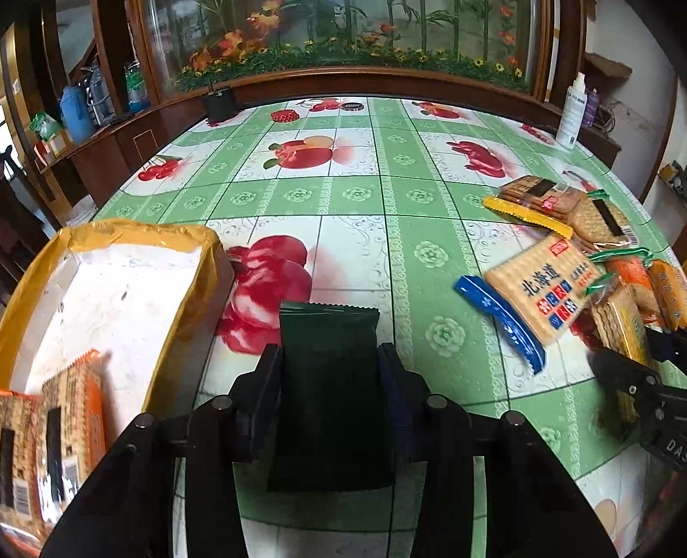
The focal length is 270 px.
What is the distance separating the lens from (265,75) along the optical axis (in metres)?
0.837

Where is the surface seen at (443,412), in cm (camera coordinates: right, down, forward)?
(3.1, 4.0, 7.2)

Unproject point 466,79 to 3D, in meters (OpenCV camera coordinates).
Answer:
(0.546, -0.850, 0.843)

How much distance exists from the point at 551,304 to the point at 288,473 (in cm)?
15.5

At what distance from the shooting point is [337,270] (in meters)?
0.163

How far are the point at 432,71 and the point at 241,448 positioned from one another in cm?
128.7

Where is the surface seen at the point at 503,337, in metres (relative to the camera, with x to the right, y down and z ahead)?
(0.090, 0.032, 0.131)

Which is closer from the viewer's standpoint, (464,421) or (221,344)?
(464,421)

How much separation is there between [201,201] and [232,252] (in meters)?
0.087

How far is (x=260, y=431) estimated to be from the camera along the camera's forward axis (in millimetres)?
72

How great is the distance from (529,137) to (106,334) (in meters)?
0.618

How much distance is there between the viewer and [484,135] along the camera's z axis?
0.321 metres

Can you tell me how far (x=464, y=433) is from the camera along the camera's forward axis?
0.062 meters

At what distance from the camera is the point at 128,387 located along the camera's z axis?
108 mm

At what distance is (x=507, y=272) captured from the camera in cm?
13.5

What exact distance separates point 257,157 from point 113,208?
180 millimetres

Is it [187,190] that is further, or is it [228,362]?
[187,190]

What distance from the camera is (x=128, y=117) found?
811 mm

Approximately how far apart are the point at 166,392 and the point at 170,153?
1.206ft

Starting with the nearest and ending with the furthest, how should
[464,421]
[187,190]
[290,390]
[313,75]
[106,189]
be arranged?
[464,421] < [290,390] < [187,190] < [313,75] < [106,189]

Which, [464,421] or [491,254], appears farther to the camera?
[491,254]

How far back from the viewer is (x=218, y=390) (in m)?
0.115

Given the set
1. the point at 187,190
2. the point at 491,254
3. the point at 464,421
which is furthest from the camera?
the point at 187,190
